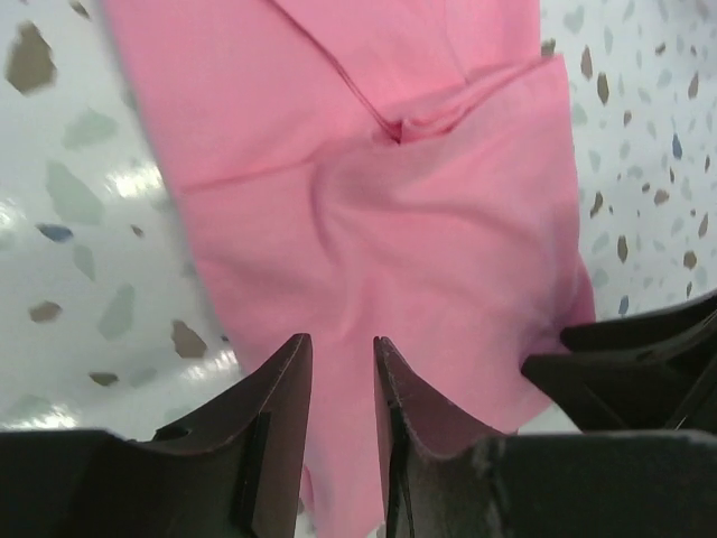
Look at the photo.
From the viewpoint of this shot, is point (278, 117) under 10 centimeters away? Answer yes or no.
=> No
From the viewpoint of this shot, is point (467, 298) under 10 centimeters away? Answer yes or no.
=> No
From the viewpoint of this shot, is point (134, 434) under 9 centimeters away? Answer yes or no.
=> No
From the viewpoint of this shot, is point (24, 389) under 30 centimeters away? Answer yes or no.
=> Yes
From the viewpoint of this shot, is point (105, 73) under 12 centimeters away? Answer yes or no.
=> No
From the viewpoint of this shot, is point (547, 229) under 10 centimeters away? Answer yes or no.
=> No
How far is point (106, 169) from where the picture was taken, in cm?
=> Around 17.5 centimeters
